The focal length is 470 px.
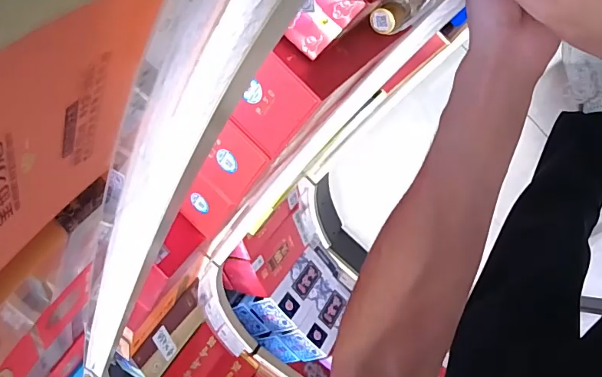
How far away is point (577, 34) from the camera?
243 millimetres

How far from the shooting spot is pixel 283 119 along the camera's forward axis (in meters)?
0.424

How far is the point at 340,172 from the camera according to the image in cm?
145.3

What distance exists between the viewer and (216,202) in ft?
1.803

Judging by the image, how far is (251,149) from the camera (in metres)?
0.468

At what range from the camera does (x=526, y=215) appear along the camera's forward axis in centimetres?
62.1

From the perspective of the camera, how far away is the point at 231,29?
19.6 centimetres

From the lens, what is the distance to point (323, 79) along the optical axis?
416mm

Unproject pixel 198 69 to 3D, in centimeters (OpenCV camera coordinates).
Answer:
(-5.2, -5.5, 22.0)

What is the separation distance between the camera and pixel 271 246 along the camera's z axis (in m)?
1.274
